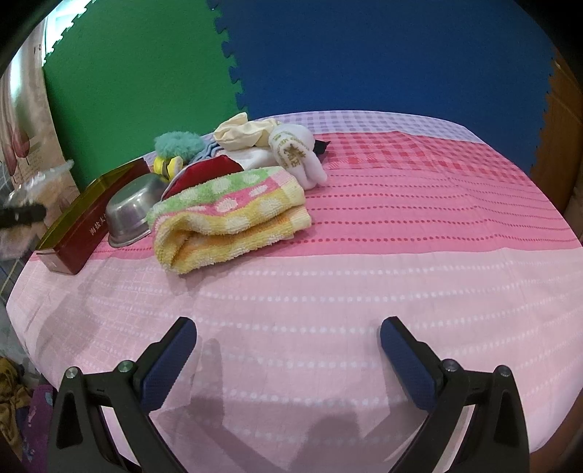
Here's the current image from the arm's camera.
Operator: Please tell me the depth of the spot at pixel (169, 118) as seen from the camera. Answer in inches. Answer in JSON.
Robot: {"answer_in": 18.8}
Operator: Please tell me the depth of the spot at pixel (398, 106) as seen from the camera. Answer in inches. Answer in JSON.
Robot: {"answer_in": 16.1}
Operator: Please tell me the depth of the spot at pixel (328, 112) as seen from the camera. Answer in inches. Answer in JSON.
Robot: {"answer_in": 17.2}
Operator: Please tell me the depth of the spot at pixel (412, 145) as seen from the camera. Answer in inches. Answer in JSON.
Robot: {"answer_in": 10.9}
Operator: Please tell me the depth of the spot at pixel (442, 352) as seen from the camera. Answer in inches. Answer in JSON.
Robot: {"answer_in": 3.9}
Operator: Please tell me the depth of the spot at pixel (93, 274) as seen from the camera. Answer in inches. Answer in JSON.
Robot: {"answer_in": 7.9}
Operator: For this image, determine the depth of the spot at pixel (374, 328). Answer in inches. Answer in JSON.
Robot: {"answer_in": 4.8}
